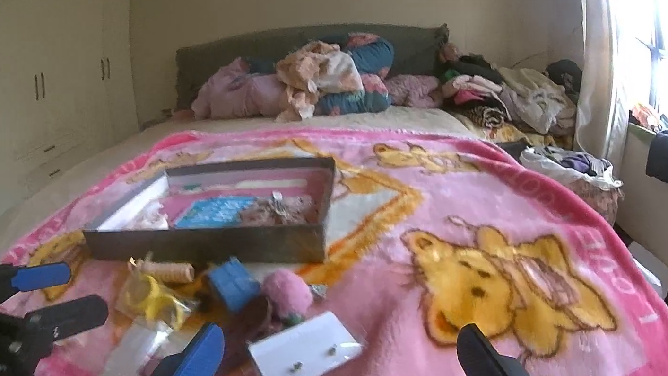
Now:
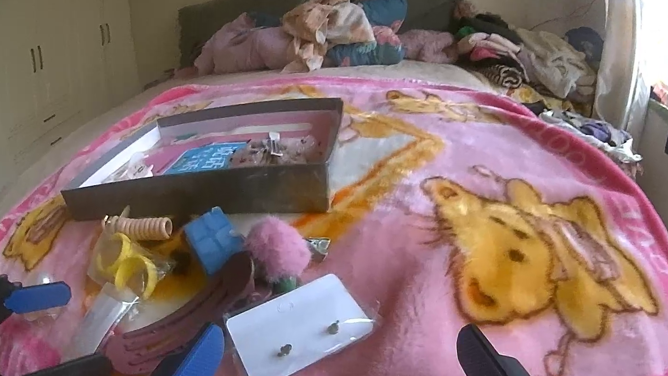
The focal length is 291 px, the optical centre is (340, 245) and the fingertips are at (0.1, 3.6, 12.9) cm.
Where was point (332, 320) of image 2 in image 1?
[330, 345]
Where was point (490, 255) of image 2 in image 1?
[455, 293]
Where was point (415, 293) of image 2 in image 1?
[393, 324]
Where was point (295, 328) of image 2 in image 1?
[303, 350]
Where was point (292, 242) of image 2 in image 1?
[299, 287]
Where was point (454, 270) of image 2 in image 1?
[424, 306]
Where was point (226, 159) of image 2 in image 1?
[235, 214]
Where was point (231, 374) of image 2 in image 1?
out of view
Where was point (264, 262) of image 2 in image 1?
[277, 303]
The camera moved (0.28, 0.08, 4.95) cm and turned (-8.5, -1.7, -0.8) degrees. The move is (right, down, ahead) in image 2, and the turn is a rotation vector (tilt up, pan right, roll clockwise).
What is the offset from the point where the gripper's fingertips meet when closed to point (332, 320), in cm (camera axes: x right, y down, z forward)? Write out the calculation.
In image 1: (330, 345)
Lens distortion: too large to triangulate
Depth by eye: about 13.2 cm
Right of the camera = (x - centre x) * depth / focal length = (332 - 340) * 13.2 / 291 = -0.4 cm
Down from the camera = (y - centre y) * depth / focal length = (320 - 245) * 13.2 / 291 = 3.4 cm
Offset = (right, down, depth) - fingertips = (-0.4, 3.4, 13.2) - (0.1, 3.6, 12.9) = (-0.5, -0.2, 0.3) cm
Would the fingertips close on that exact spot? yes
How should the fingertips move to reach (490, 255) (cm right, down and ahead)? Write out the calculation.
In image 1: (455, 293)
Lens distortion: too large to triangulate
Depth by eye: about 16.6 cm
Right of the camera: about 9.4 cm
Down from the camera: about 0.7 cm
Offset = (right, down, depth) - fingertips = (9.4, 0.7, 16.6) - (0.1, 3.6, 12.9) = (9.3, -2.9, 3.7) cm
Would the fingertips close on that exact spot? no
